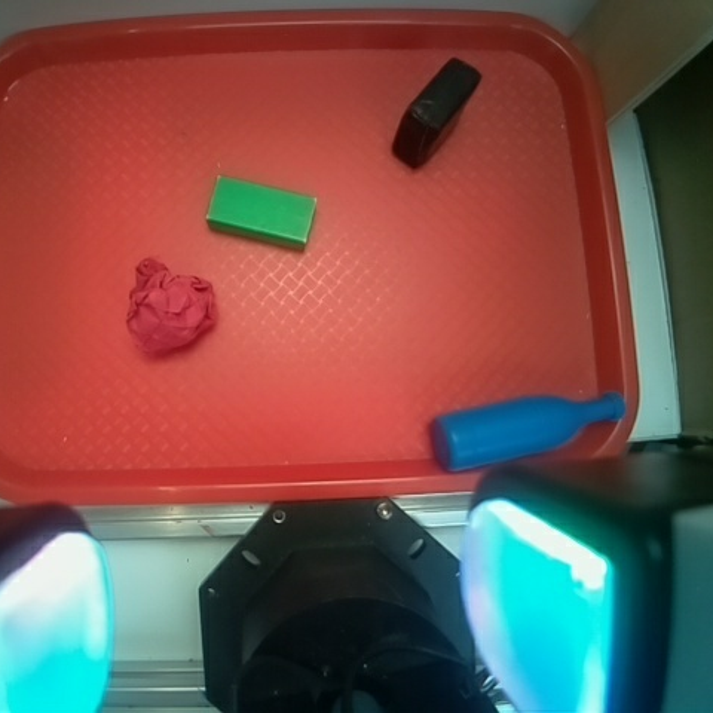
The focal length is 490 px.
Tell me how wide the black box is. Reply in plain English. In reality, the black box is 2.5 centimeters wide.
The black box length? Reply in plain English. Measured along its longest side, the black box is about 6.3 centimeters.
